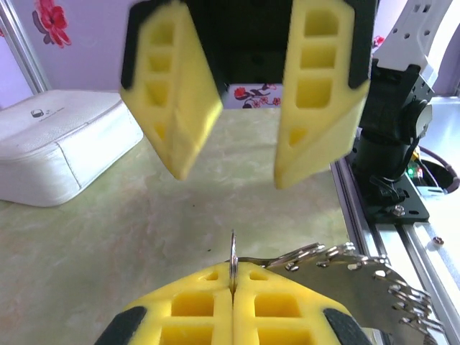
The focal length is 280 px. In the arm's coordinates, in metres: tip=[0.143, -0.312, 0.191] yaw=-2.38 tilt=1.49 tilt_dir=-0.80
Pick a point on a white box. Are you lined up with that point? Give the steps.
White box: pixel (62, 136)
Spot straight below the gripper: below the image
Gap right in the image ≈ -0.263 m
Gap up in the image ≈ 0.304 m
Image right, in the arm's axes = (cos(yaw), sin(yaw)) = (cos(-2.38), sin(-2.38)) = (-0.724, -0.690)
Image up, in the arm's axes = (-sin(yaw), cos(yaw)) = (0.690, -0.724)
Move = gap right * image right + gap up * image up = -0.263 * (-0.724, -0.690) + 0.304 * (0.690, -0.724) = (0.400, -0.039) m
Target = tip + move = (0.143, -0.312) + (0.400, -0.039) = (0.543, -0.351) m
Length of the move = sqrt(0.400^2 + (-0.039)^2) = 0.402 m
Lined up (within 0.02 m)? 0.402 >= 0.02, so no
